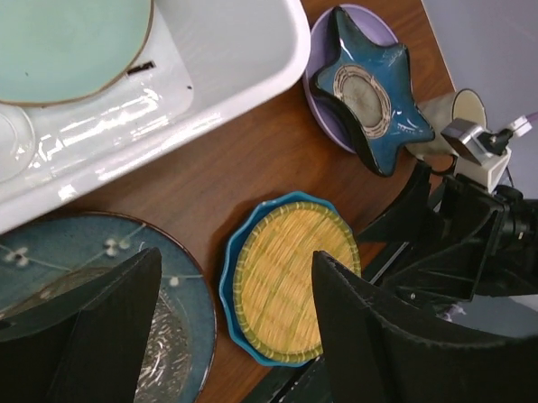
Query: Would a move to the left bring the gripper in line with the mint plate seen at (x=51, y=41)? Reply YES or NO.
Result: YES
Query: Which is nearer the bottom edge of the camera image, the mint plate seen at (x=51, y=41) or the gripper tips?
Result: the gripper tips
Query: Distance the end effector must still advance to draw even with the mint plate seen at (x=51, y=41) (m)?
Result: 0.205 meters
